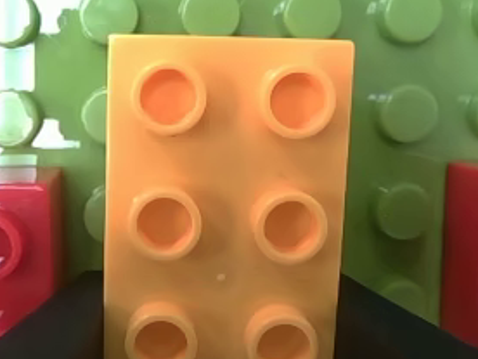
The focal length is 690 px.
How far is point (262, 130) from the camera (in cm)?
9.0
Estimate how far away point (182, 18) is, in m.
0.109
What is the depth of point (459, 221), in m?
0.111
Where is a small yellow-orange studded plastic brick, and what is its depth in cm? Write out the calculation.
Location: (226, 261)
Endpoints: (104, 264), (340, 270)
Size in the image = sqrt((340 - 104)**2 + (270 - 264)**2) = 236 px
True size ~ 3.2 cm
Distance = focal length * true size / size in the image = 690 * 3.2 / 236 = 9.4 cm
